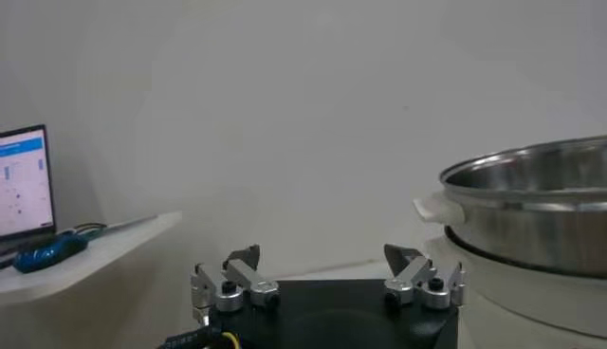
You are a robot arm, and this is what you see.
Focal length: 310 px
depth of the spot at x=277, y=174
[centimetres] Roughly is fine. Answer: 71cm
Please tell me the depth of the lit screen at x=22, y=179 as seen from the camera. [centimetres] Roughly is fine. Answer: 69cm
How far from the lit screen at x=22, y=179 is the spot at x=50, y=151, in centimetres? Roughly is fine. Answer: 10cm
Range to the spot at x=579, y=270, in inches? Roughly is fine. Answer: 10in
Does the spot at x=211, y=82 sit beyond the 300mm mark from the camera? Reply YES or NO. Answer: YES
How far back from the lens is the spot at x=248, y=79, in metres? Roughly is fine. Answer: 0.70m
